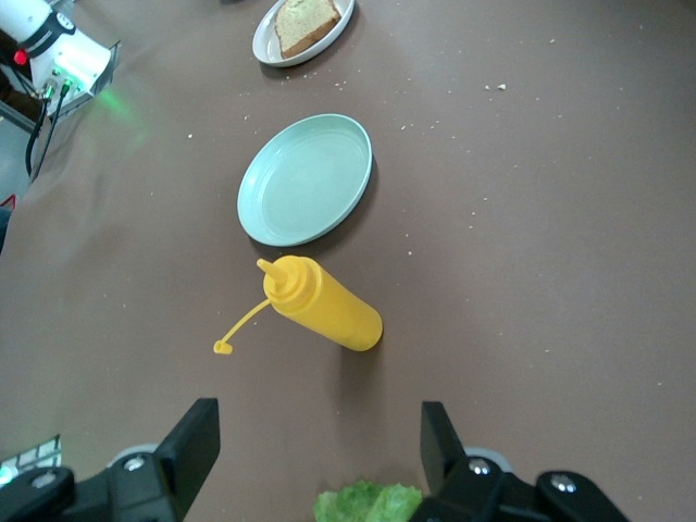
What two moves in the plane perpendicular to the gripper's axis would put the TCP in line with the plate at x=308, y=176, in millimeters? left: 42 millimeters / up: 128 millimeters
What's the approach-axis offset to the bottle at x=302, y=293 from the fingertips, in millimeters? 152 millimeters
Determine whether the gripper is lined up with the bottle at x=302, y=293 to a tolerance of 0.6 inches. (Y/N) N
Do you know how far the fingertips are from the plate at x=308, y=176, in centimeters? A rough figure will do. 44 centimeters
